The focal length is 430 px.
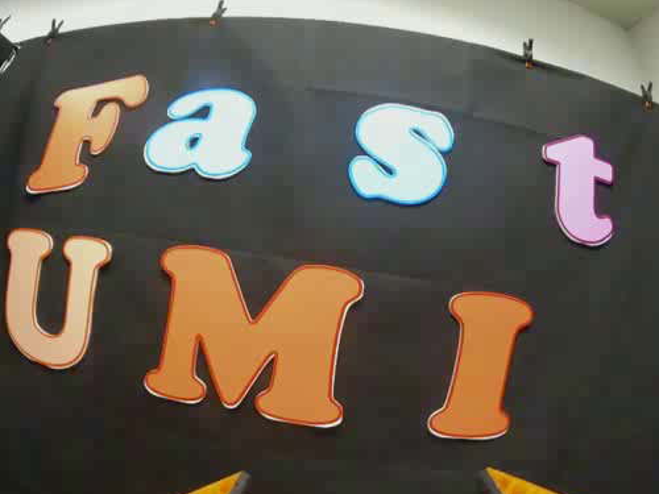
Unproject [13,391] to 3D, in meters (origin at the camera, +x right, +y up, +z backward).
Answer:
(-0.741, -0.343, -0.744)

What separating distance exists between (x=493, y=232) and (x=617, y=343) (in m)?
0.39

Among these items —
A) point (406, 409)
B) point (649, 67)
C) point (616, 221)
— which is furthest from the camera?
point (649, 67)

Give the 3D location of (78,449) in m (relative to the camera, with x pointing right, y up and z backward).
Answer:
(-0.550, -0.464, -0.707)

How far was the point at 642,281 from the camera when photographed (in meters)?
0.79

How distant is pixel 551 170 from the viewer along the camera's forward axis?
0.86 m

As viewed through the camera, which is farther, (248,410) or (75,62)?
(75,62)

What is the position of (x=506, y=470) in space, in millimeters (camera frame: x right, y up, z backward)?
(339, -491, -677)

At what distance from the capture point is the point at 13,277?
0.82 m

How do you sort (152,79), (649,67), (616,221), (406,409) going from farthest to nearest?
1. (649,67)
2. (152,79)
3. (616,221)
4. (406,409)

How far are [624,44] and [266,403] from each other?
215.3 cm

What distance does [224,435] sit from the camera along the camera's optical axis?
715mm

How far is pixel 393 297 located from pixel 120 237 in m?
0.57

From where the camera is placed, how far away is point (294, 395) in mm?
733

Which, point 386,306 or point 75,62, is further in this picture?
point 75,62

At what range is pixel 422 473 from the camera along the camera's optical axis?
68.3 cm

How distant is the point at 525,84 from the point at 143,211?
0.95m

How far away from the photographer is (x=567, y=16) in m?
1.44

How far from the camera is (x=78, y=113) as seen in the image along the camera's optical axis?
0.94 metres

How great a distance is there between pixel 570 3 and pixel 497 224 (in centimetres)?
163.1

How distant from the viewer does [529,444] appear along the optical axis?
0.69 meters

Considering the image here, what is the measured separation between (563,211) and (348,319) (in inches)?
20.91

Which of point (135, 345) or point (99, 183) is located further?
point (99, 183)
